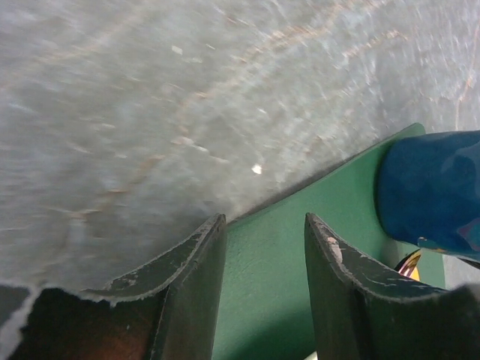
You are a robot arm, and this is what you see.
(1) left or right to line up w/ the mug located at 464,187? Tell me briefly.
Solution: The mug located at 464,187? right.
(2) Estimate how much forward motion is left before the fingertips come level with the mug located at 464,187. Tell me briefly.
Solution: About 1.8 inches along the axis.
